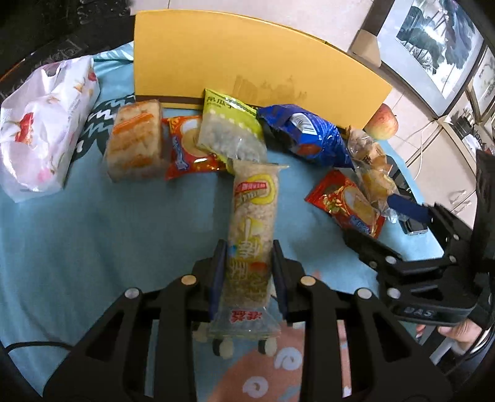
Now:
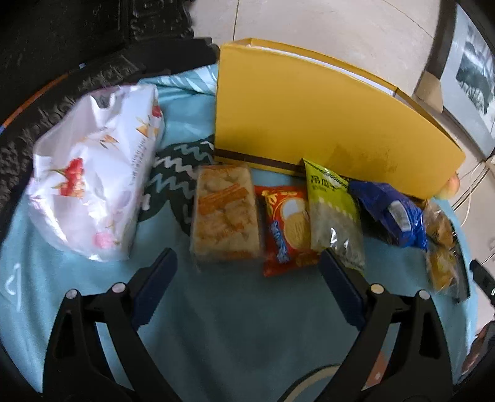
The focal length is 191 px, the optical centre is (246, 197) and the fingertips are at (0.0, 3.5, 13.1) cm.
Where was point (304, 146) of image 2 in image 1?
[208, 81]
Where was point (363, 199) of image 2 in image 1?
[266, 118]
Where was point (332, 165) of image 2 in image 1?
[237, 95]
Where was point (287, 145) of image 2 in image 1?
[193, 82]
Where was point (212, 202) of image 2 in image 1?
[124, 126]
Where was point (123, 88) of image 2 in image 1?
[67, 61]
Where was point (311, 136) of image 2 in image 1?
[210, 70]
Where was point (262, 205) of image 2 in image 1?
[168, 129]
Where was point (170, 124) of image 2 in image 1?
[105, 88]
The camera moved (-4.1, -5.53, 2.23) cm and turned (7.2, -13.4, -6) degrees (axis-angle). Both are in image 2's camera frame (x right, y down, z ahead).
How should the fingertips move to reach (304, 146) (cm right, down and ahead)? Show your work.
In image 1: (208, 81)
Lens distortion: too large to triangulate
Depth by eye ≈ 16.7 cm
Right of the camera ≈ 5.4 cm
Down from the camera ≈ -4.7 cm
Offset = (right, down, depth) - fingertips = (5.4, -4.7, 16.7) - (0.0, 3.5, 13.1) = (5.4, -8.2, 3.6) cm
Would the fingertips close on that exact spot? no
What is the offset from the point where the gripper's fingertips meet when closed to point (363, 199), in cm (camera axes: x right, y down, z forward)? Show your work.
In image 1: (266, 118)
Lens distortion: too large to triangulate
Depth by eye ≈ 15.9 cm
Right of the camera ≈ 11.2 cm
Down from the camera ≈ 0.2 cm
Offset = (right, down, depth) - fingertips = (11.2, 0.2, 15.9) - (0.0, 3.5, 13.1) = (11.2, -3.3, 2.8) cm
Would the fingertips close on that exact spot? no
